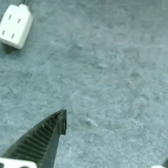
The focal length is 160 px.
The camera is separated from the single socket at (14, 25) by 7.5 in.
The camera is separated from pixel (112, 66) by 8.7 in.
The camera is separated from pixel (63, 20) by 8.6 in.
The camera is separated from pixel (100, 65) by 8.6 in.
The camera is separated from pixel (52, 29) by 8.5 in.
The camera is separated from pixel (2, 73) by 8.0 in.
